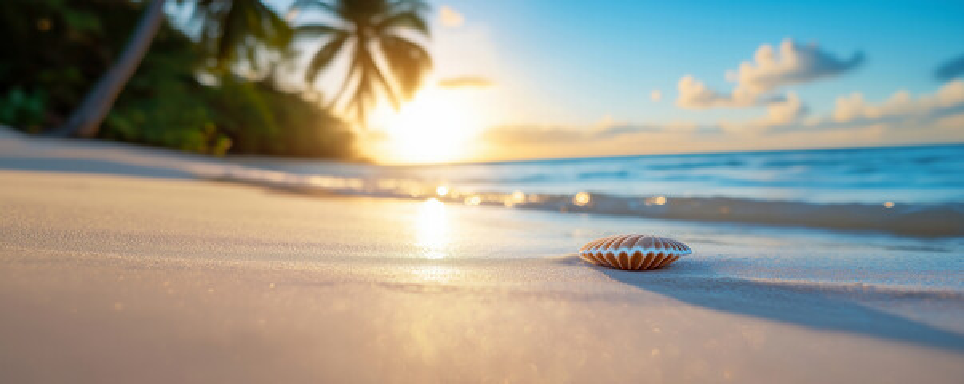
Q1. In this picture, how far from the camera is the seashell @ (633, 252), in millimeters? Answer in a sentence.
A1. The camera sees the seashell @ (633, 252) at a depth of 376 millimeters.

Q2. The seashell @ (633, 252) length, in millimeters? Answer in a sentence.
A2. The estimate for the length of the seashell @ (633, 252) is 68 millimeters.

